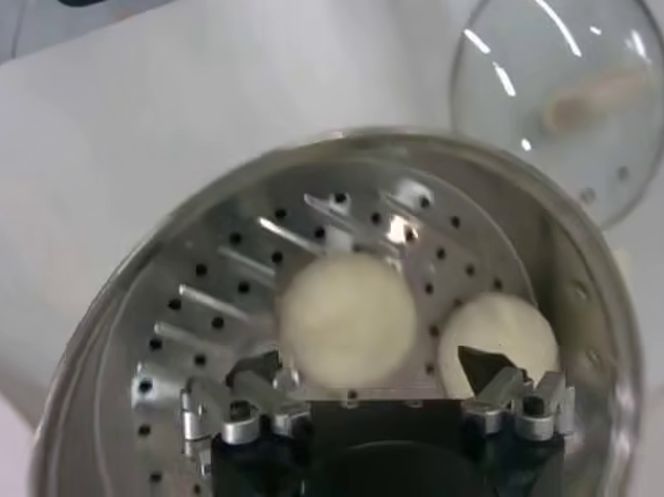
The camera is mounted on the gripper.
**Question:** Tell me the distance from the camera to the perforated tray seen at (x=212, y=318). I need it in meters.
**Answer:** I'd say 0.245 m.

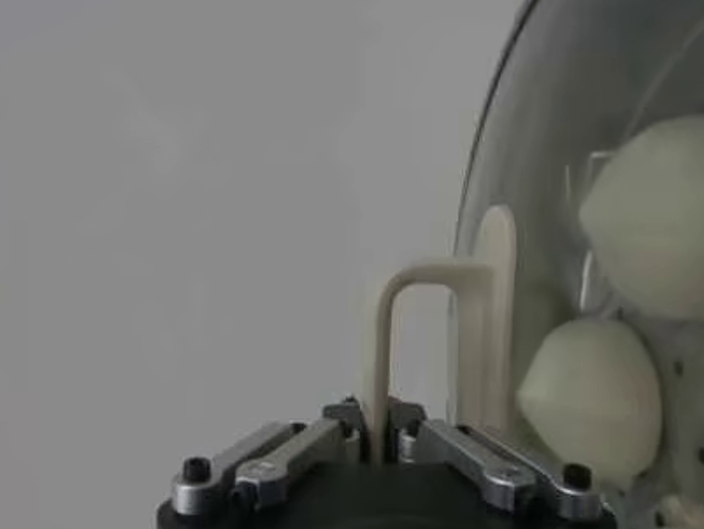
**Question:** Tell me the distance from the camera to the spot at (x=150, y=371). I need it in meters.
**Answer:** I'd say 0.455 m.

